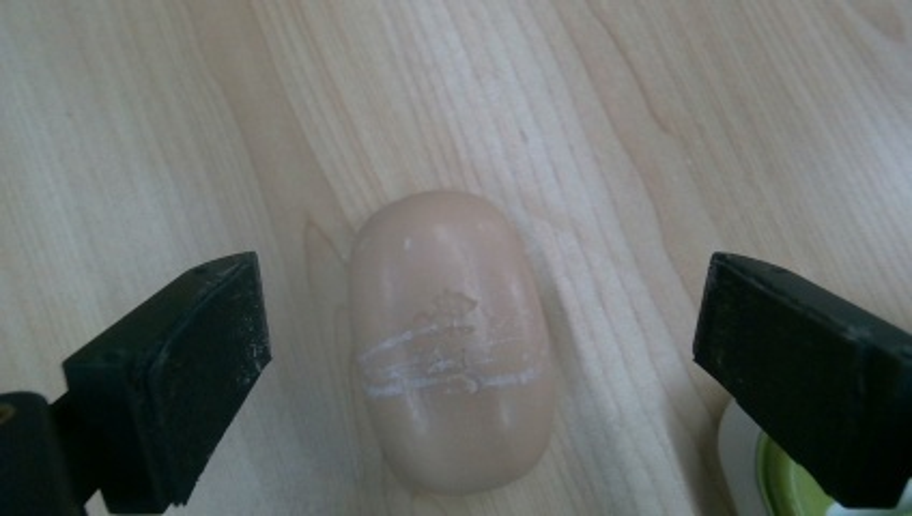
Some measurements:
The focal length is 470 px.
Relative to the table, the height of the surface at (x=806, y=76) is 0.0 cm.
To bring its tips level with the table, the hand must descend 4.6 cm.
